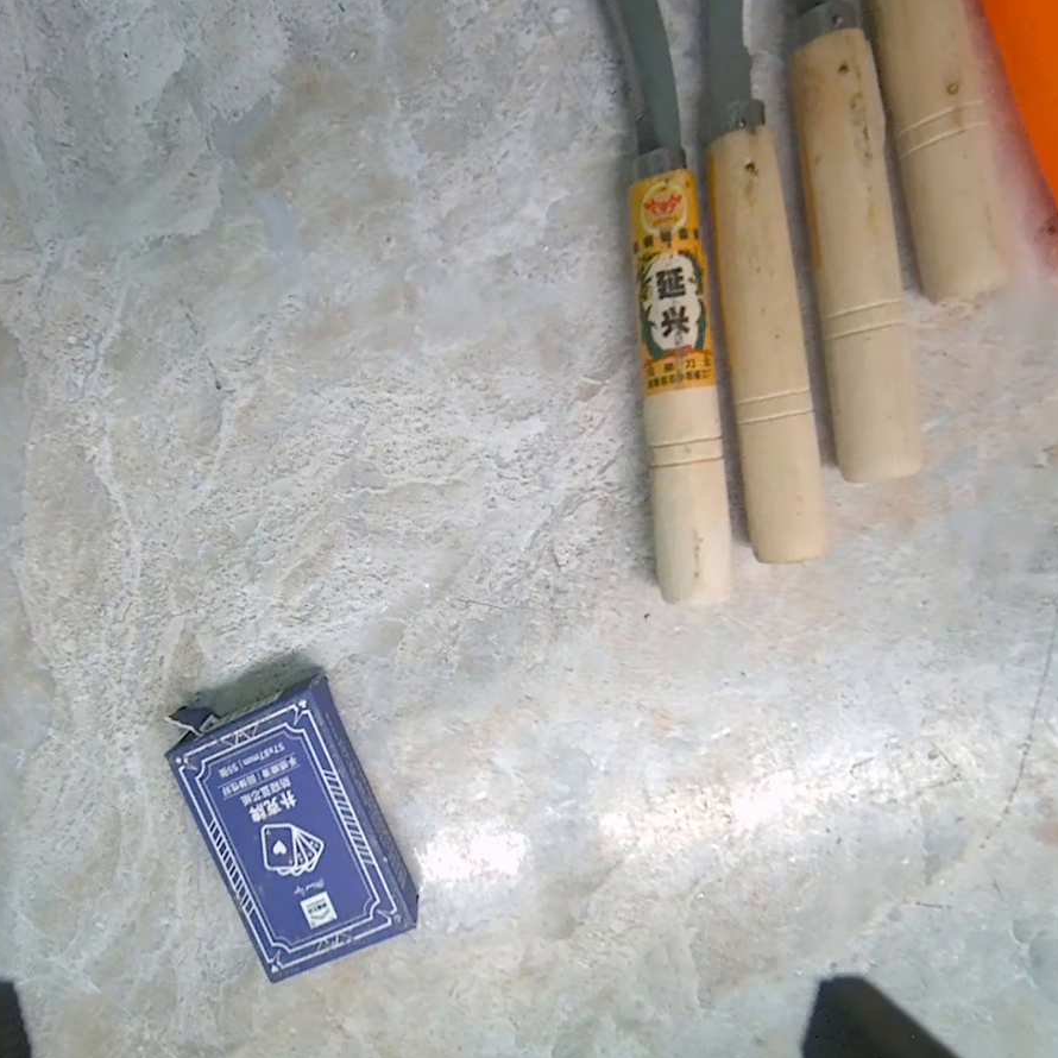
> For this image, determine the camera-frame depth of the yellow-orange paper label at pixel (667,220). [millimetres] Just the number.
250
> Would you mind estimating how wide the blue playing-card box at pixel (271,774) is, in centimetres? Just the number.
6.2
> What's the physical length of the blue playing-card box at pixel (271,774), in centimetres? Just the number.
9.0
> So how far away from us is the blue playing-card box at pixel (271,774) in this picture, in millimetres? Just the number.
286
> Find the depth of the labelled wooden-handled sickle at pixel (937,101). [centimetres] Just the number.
23.7
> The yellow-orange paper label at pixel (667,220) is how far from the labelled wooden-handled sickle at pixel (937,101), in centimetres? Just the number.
8.2
